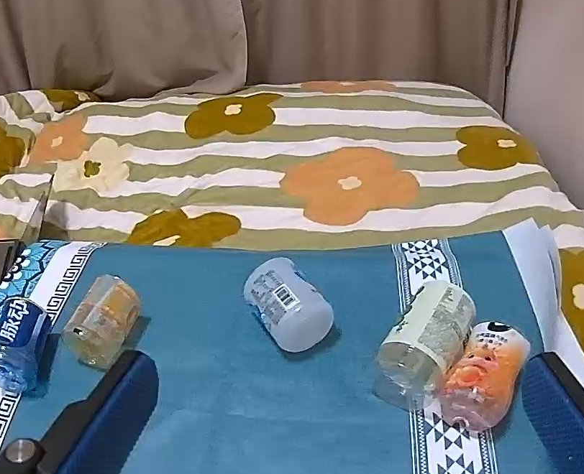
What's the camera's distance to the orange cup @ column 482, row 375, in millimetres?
313 millimetres

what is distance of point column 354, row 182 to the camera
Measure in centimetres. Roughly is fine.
95 centimetres

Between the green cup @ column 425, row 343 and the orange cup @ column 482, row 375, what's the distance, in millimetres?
55 millimetres

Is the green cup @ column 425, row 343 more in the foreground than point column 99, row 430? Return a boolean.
False

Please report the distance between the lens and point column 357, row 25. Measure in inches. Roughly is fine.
54 inches

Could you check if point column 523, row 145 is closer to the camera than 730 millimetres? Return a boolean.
False

